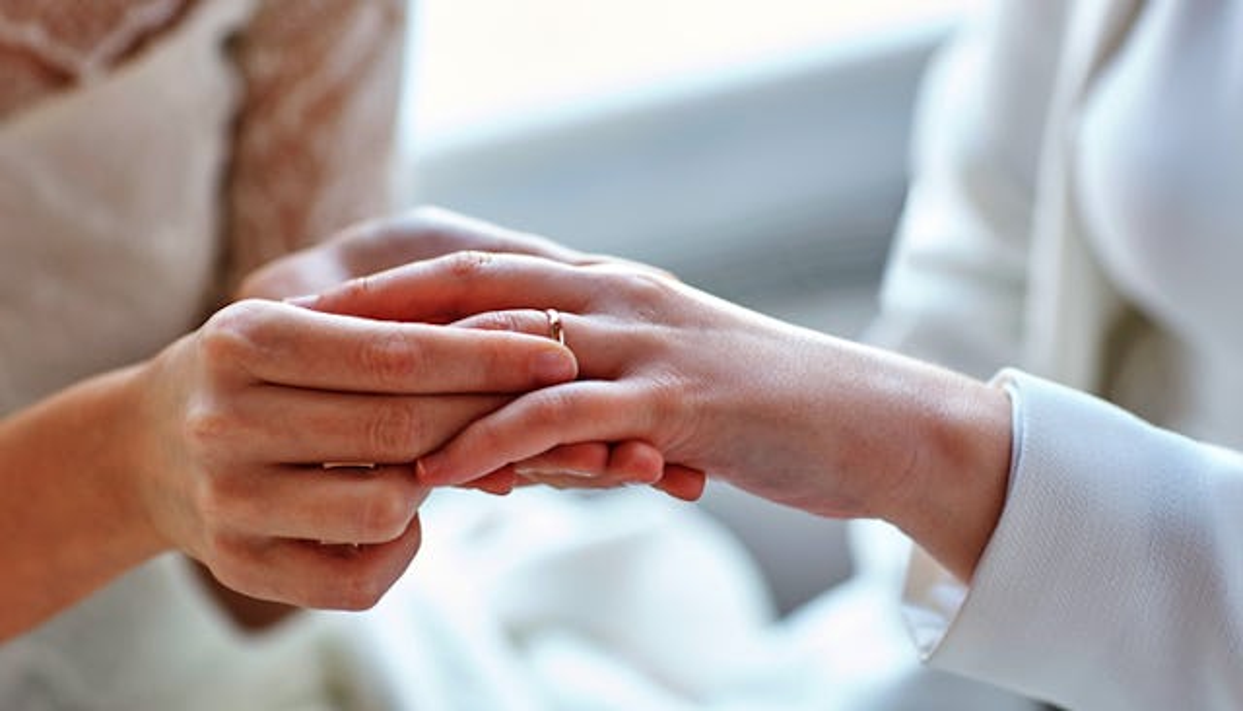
Input: Can you tell how far the white sleeve cuff is from the camera in cm?
Output: 82.9
Input: Distance from camera to the spot at (288, 397): does it exceed 50 centimeters?
Output: Yes.
Input: What is the direct line distance between the spot at (1142, 441) and the white sleeve cuff at (935, 579) in cm?
Output: 7.2
Input: how far away is the spot at (704, 358) from the spot at (24, 337)
(Unit: cm)
Output: 28.5
Input: Range to the spot at (704, 358) in cm?
Output: 78.0
Input: Find the distance between the spot at (1142, 441) and the camera. (Unit: cm)
Output: 80.0
Input: At what distance from the camera does the spot at (24, 337) appear in cm?
Output: 96.5
